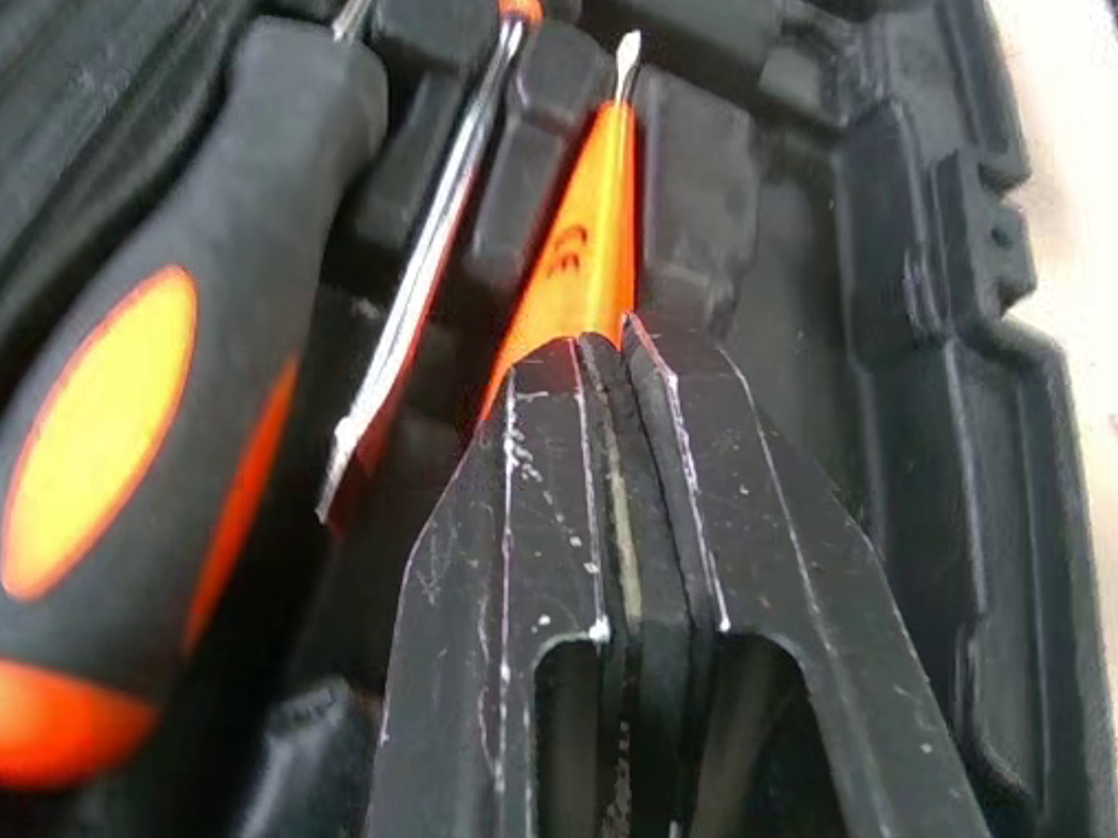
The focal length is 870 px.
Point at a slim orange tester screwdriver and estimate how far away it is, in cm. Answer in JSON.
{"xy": [575, 236], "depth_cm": 11.8}
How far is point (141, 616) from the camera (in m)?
0.073
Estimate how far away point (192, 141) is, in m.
0.104
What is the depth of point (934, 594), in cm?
11.8
